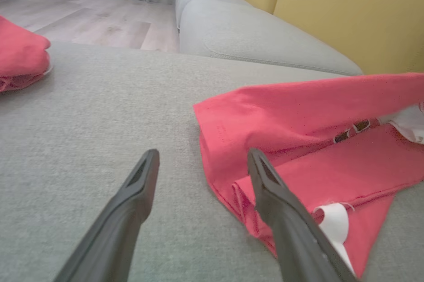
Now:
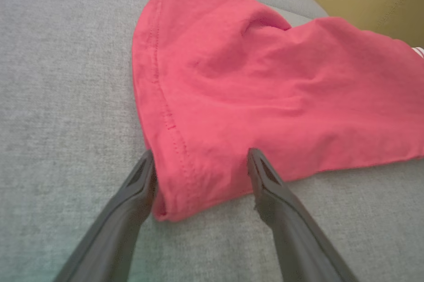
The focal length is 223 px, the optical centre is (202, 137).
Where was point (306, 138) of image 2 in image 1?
[336, 184]
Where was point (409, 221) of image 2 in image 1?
out of view
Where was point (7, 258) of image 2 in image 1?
[150, 262]
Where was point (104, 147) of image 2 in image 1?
[195, 194]
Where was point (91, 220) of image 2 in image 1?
[194, 241]
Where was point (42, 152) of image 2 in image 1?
[160, 197]
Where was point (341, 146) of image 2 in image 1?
[368, 190]
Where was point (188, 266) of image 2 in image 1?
[257, 275]
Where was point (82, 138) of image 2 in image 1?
[181, 188]
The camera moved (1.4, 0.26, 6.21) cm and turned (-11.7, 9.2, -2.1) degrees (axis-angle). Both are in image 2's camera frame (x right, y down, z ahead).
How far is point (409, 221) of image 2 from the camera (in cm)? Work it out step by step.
Same point in image 1: out of view, so can't triangulate
Depth ~ 14.9 cm
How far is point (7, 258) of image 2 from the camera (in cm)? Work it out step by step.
Same point in image 1: (150, 262)
Lens distortion: too large to triangulate
Depth ~ 7.5 cm
